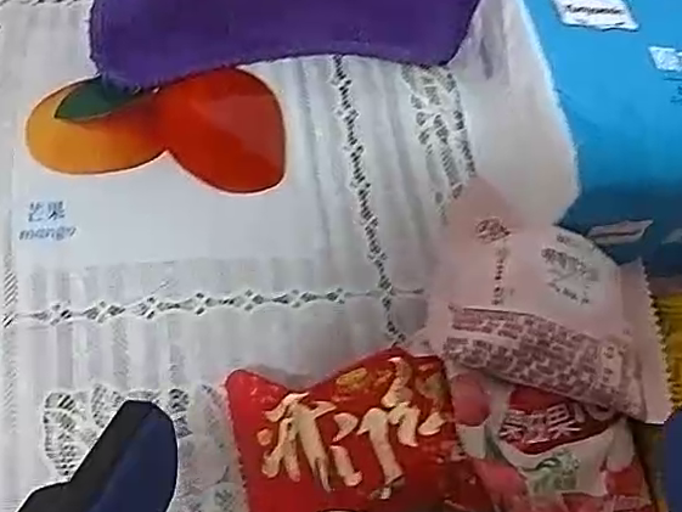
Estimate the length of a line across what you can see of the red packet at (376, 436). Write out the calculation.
True size ≈ 5.6 cm
Endpoints: (243, 483), (452, 410)
Apparent size = sqrt((452 - 243)^2 + (483 - 410)^2) = 221 px
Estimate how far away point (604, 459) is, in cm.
18.7
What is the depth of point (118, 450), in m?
0.095
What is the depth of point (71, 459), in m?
0.170
